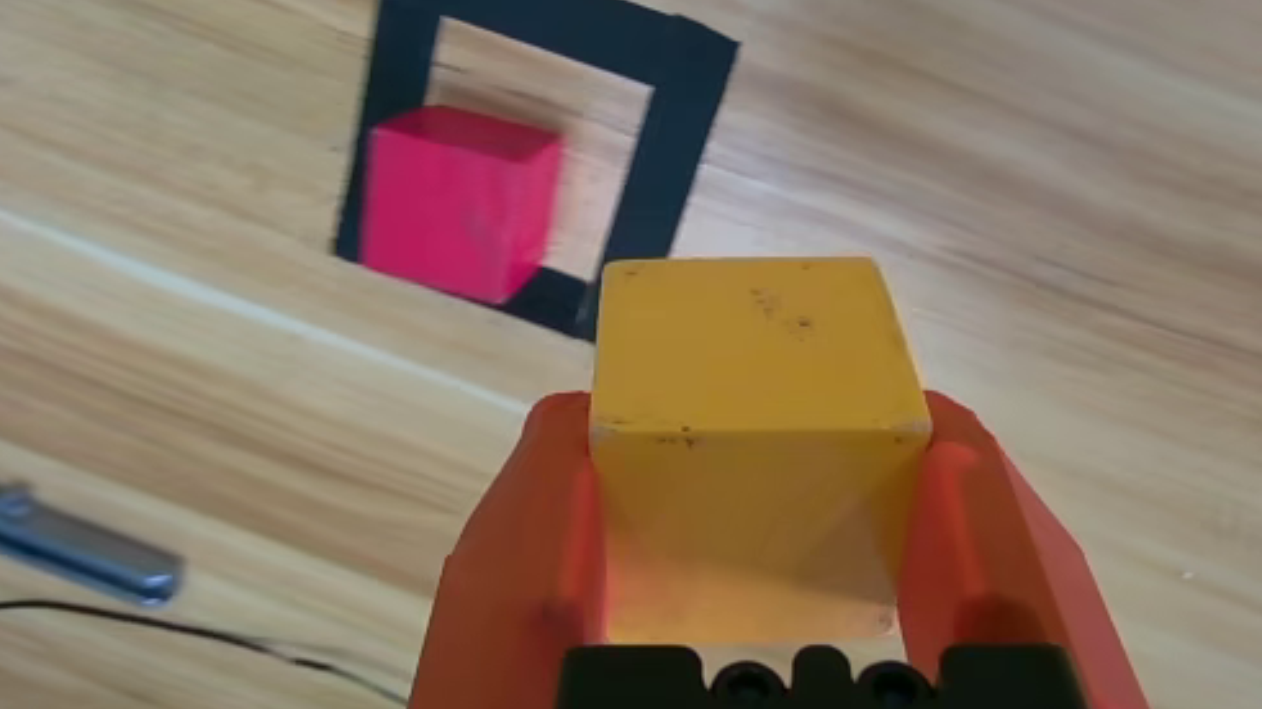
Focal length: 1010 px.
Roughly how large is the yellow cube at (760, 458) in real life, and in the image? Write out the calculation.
Physical span ≈ 5.3 cm
Edge pixels: (760, 260), (760, 638)
Span in pixels = 638 - 260 = 378 px
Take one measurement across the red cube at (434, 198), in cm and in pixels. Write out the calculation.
Physical span ≈ 5.3 cm
Edge pixels: (367, 186), (551, 220)
Span in pixels = √((551 - 367)² + (220 - 186)²) = 187 px
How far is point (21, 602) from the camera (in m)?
0.399
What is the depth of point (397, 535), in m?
0.359
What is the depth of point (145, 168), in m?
0.316
